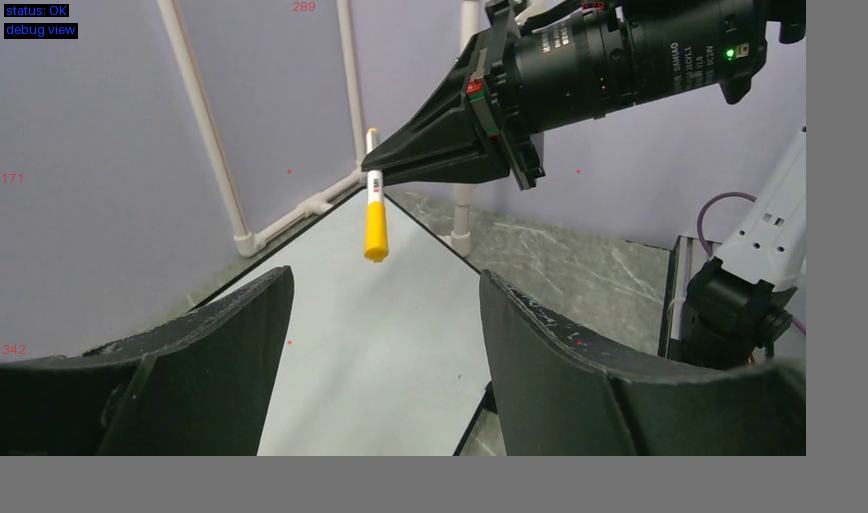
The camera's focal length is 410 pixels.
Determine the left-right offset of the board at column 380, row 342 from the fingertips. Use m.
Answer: Left by 0.019 meters
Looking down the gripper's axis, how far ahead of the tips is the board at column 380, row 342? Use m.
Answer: 0.112 meters
